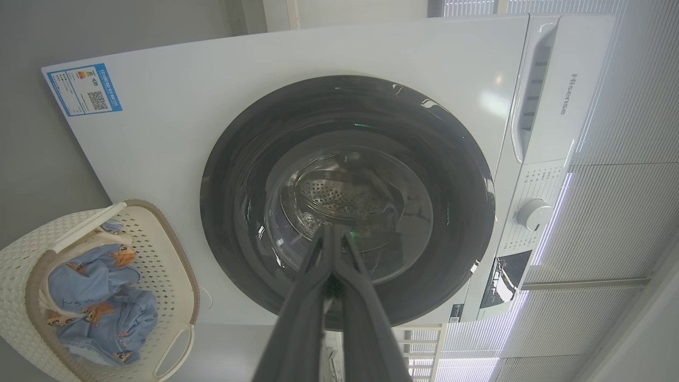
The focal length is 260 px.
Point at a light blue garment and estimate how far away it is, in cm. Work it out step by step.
Position in the image: (81, 288)
Opposite edges: (81, 255), (103, 301)
Apparent size = sqrt((103 - 81)^2 + (301 - 255)^2) = 51 px
True size ≈ 7.4 cm
Depth = focal length * true size / apparent size = 260 * 7.4 / 51 = 37.7 cm
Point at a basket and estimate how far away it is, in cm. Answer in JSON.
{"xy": [168, 279], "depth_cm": 52.7}
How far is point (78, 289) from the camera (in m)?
0.345
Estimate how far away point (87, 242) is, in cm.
38.6
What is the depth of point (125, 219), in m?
0.446
